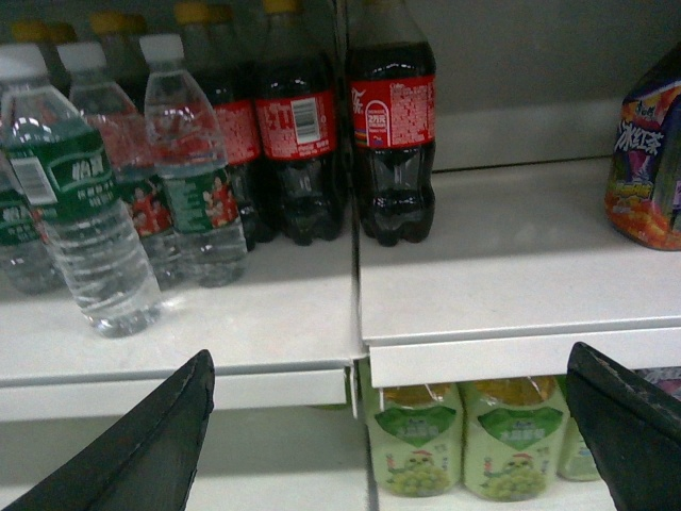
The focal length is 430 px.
To be in line with the colourful packet at <647, 171>, the fingertips should slide 9.7 inches to the right.
The fingertips would come level with the colourful packet at <647, 171> after a forward move of 11.3 inches.
